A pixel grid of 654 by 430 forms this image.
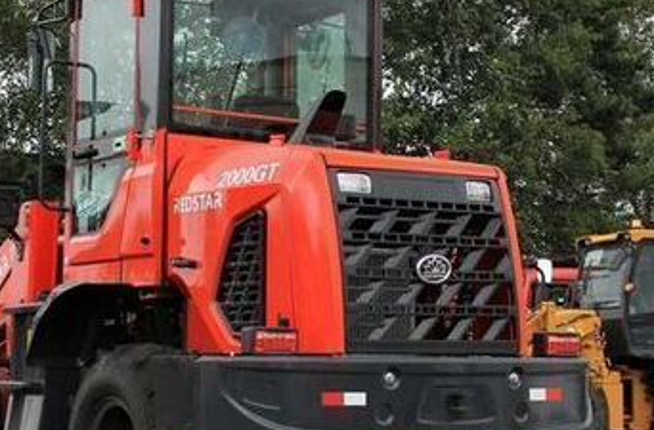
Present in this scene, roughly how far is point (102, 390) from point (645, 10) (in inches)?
1645

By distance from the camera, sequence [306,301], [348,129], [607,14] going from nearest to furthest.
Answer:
[306,301] → [348,129] → [607,14]

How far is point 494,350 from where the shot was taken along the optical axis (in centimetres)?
858

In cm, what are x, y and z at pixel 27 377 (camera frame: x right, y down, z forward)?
(-196, 106, 961)

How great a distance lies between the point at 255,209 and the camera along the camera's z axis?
8.20m

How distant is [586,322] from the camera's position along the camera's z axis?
20.0 metres

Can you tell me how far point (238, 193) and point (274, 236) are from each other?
36 centimetres

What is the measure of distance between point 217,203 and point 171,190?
490 mm

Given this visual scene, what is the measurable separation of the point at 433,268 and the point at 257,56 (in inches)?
74.2

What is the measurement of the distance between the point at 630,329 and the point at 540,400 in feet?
40.0

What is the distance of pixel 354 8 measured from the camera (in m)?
9.85

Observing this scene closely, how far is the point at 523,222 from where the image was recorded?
36856mm

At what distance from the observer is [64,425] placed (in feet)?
30.5

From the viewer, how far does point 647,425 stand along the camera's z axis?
20536 mm

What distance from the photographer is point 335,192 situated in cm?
814

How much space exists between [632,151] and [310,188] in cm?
3625

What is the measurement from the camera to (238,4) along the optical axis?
9332 mm

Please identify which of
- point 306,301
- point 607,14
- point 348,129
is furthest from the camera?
point 607,14

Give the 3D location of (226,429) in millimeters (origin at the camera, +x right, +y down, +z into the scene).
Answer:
(-520, 1110, 7676)

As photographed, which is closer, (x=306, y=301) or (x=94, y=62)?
(x=306, y=301)

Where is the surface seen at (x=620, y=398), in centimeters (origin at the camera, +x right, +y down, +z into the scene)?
(392, 246, 2024)

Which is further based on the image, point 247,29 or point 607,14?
point 607,14
